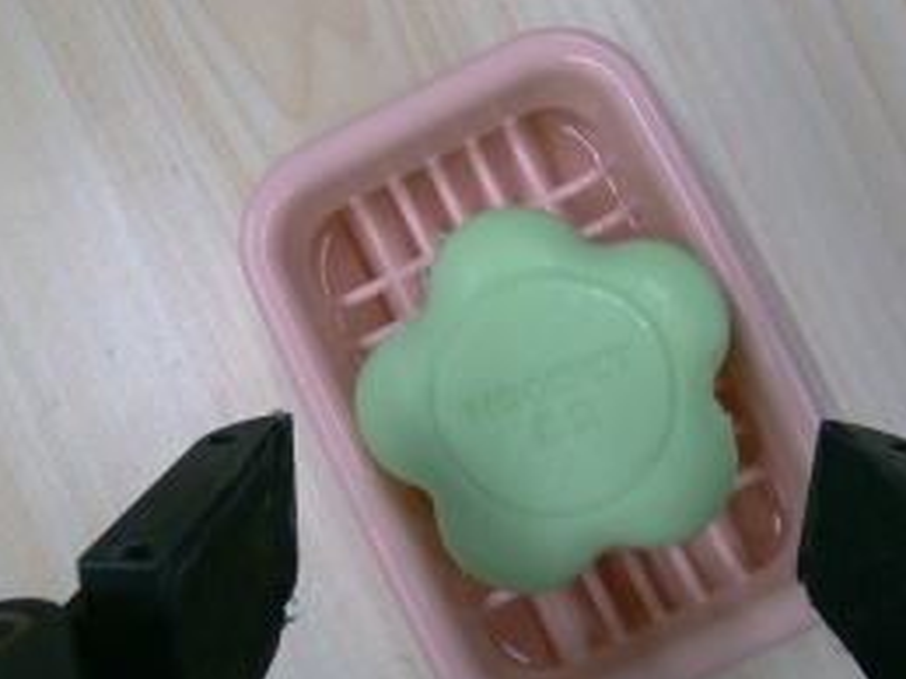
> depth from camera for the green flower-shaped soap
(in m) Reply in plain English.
Roughly 0.121 m from the viewpoint.
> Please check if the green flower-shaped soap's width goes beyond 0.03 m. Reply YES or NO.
YES
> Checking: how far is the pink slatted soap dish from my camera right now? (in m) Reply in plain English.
Somewhere near 0.149 m.
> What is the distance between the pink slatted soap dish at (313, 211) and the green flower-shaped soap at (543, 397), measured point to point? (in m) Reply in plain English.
Close to 0.063 m.
